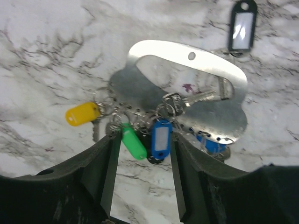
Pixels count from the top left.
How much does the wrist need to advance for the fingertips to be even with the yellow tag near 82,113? 5.2 centimetres
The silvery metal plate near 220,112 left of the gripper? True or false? False
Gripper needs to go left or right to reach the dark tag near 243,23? Right
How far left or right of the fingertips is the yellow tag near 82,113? Left by 7.1 centimetres
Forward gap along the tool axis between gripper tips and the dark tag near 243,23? 8.5 centimetres
